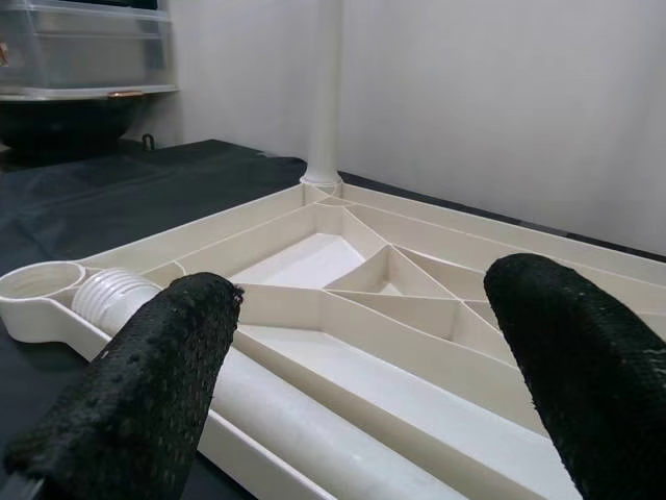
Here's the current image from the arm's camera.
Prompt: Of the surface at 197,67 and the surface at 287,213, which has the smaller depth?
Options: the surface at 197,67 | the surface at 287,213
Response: the surface at 287,213

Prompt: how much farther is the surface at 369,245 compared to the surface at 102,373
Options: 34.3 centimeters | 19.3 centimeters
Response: 34.3 centimeters

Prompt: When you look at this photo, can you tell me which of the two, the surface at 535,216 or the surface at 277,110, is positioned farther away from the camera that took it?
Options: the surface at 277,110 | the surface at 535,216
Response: the surface at 277,110

